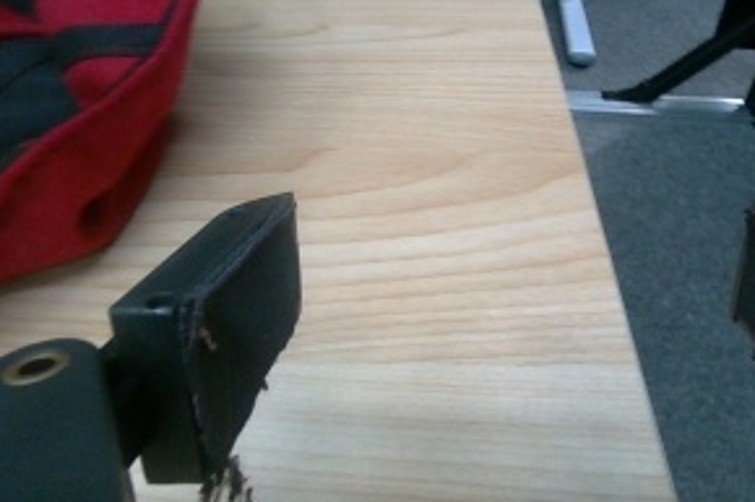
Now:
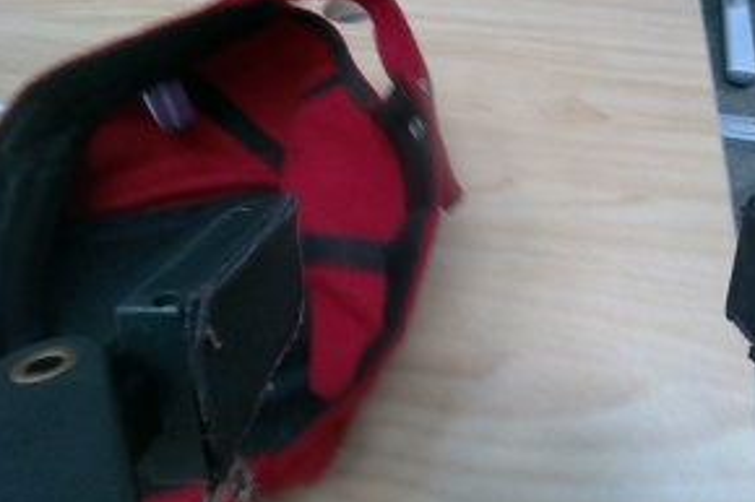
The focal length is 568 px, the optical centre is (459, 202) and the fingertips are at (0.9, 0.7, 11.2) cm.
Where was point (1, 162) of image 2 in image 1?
out of view
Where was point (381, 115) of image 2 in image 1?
out of view
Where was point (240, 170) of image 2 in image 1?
out of view
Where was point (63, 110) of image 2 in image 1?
out of view
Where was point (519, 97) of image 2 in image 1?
out of view
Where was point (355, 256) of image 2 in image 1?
[125, 43]
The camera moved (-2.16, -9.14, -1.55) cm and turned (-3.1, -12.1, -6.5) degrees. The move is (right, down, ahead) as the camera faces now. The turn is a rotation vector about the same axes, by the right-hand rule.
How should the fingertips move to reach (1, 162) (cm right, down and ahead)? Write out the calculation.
Match in image 1: out of view, so can't triangulate
Depth ≈ 21.9 cm
Right of the camera ≈ -17.9 cm
Down from the camera ≈ -1.5 cm
Offset = (right, down, depth) − fingertips = (-17.9, -1.5, 21.9) − (0.9, 0.7, 11.2) = (-18.8, -2.2, 10.7) cm
Between the fingers? no
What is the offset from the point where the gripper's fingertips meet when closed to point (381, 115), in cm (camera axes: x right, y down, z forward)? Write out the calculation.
Match in image 1: out of view, so can't triangulate
Depth ≈ 23.1 cm
Right of the camera = (x − centre x) × depth / focal length = (381 − 459) × 23.1 / 568 = -3.2 cm
Down from the camera = (y − centre y) × depth / focal length = (115 − 202) × 23.1 / 568 = -3.5 cm
Offset = (right, down, depth) − fingertips = (-3.2, -3.5, 23.1) − (0.9, 0.7, 11.2) = (-4.1, -4.2, 11.9) cm
Between the fingers? no
